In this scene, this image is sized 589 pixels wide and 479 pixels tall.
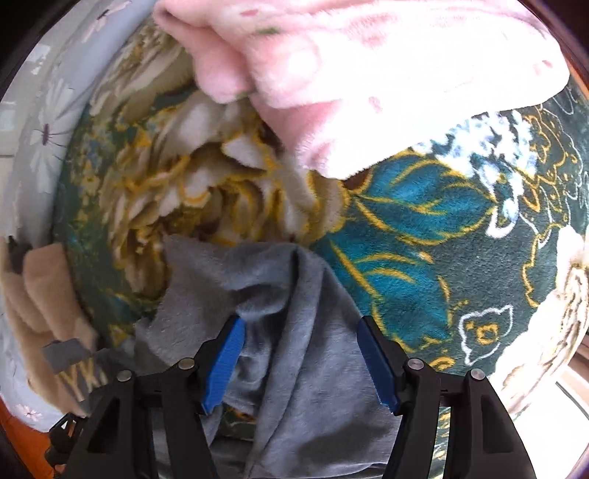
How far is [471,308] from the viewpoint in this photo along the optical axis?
0.129 m

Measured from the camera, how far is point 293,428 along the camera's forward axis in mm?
143

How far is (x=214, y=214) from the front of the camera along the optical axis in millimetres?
129

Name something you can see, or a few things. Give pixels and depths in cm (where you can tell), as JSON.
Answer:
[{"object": "grey trousers", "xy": [294, 331], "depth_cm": 12.8}, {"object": "dark green patterned blanket", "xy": [423, 258], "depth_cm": 13.2}, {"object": "beige garment", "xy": [40, 294]}, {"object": "pink fleece", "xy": [368, 66]}]

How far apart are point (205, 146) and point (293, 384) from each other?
0.163 m

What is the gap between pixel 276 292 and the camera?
0.431 ft

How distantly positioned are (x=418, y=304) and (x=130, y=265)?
21.6 centimetres

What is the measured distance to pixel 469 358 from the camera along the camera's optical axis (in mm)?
133

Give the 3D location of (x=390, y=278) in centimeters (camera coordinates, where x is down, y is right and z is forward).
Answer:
(1.5, 6.0, 13.7)

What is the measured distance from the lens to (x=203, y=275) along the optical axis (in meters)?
0.135

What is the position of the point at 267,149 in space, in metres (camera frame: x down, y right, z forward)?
(-0.059, -0.016, 0.118)

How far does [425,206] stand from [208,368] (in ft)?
0.487

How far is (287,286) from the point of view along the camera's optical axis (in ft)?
0.434

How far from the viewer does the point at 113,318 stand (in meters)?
0.164

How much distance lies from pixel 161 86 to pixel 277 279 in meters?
0.173
